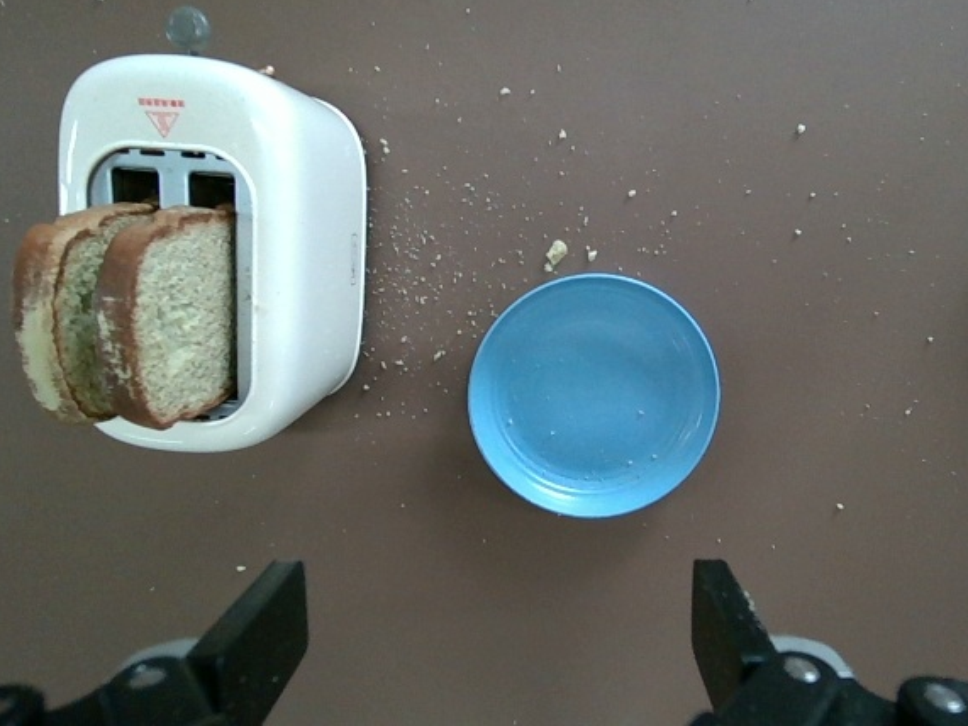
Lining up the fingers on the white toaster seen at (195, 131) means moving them seventeen centimetres left and fifteen centimetres up.
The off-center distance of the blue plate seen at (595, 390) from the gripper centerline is five centimetres right.
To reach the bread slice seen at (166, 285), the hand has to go left.
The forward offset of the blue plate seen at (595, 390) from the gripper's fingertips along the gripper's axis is thirty-seven centimetres.
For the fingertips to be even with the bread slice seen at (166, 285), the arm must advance fifteen centimetres.
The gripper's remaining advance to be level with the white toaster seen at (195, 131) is nineteen centimetres.
